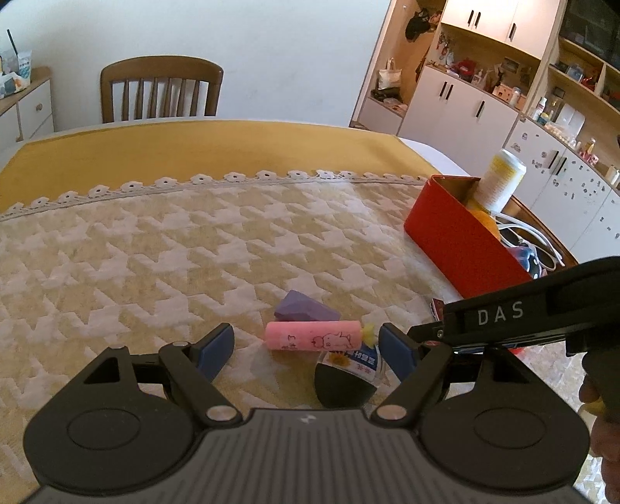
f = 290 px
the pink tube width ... 1.6 cm
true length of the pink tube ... 5.3 cm
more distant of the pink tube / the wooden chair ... the wooden chair
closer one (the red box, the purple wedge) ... the purple wedge
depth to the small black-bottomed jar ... 14.6 cm
